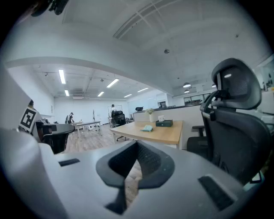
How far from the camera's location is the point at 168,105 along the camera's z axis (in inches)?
201.01

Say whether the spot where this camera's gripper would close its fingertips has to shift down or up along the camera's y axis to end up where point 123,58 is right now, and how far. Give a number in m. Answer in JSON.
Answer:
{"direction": "up", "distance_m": 1.504}

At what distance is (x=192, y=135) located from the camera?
89.8 centimetres

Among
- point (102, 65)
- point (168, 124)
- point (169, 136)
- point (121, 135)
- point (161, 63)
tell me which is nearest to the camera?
point (169, 136)

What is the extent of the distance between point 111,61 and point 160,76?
3197mm

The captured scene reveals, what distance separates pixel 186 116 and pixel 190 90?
5.907 metres

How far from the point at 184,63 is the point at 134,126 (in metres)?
4.398

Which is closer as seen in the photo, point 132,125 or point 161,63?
point 132,125

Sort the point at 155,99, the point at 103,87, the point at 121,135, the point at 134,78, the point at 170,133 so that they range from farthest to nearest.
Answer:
the point at 155,99 > the point at 103,87 > the point at 134,78 > the point at 121,135 > the point at 170,133

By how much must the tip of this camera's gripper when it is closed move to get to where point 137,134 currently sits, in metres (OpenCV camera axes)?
(0.015, 0.276, 0.660)

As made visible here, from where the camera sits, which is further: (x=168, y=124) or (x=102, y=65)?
(x=102, y=65)

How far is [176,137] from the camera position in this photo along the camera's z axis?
0.506 metres

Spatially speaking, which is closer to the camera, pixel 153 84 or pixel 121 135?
pixel 121 135

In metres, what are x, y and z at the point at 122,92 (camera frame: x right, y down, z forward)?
(-1.361, -1.389, 5.785)

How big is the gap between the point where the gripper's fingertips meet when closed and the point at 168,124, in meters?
0.876

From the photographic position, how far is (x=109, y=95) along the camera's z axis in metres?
5.757

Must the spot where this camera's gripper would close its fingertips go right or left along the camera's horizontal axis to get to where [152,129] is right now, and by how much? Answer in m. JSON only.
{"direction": "right", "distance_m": 0.227}

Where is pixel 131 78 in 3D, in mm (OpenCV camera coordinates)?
(-165, -992, 2047)

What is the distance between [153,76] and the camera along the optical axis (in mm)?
2915

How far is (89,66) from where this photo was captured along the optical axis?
1067 mm

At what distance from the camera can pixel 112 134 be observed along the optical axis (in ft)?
3.803

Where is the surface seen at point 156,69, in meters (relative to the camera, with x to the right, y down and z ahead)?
(1.110, -2.203, 3.286)

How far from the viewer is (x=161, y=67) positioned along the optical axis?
3350 millimetres

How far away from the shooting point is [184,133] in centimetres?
100.3

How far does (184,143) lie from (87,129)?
5.807 meters

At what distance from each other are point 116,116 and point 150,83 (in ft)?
6.481

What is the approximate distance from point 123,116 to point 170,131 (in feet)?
6.998
